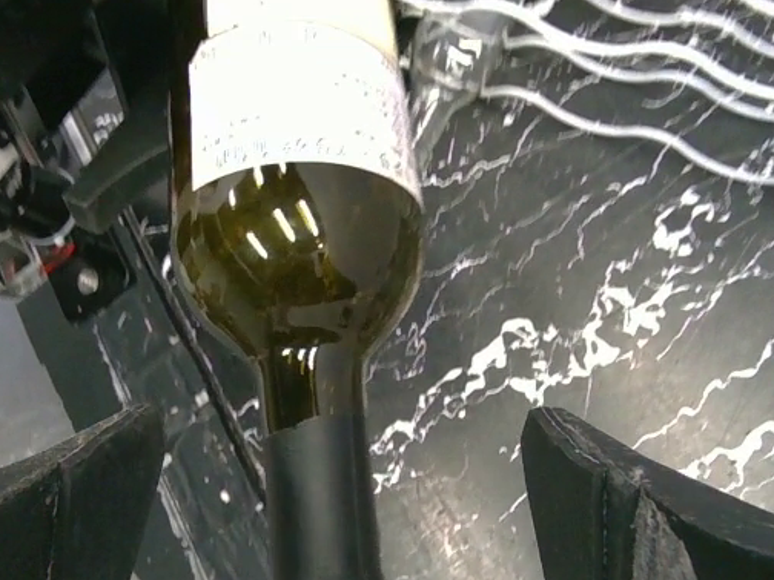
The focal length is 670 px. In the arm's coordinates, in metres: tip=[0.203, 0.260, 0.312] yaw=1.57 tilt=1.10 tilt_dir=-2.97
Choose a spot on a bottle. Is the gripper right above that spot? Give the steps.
Bottle: at (294, 197)
Spot straight below the gripper: (373, 426)
Gap right in the picture ~ -0.014 m
Gap up in the picture ~ 0.056 m
Picture right, in the arm's axes = (cos(yaw), sin(yaw)) = (cos(1.57), sin(1.57)) = (0.001, 1.000)
Picture up, in the arm's axes = (-sin(yaw), cos(yaw)) = (-1.000, 0.001)
Move = gap right * picture right + gap up * picture up = -0.014 * (0.001, 1.000) + 0.056 * (-1.000, 0.001) = (-0.056, -0.014) m
Target = tip + move = (0.203, 0.260) + (-0.056, -0.014) = (0.147, 0.246) m
Distance to move = sqrt((-0.056)**2 + (-0.014)**2) = 0.058 m
Lined up (within 0.02 m)? 0.058 >= 0.02, so no
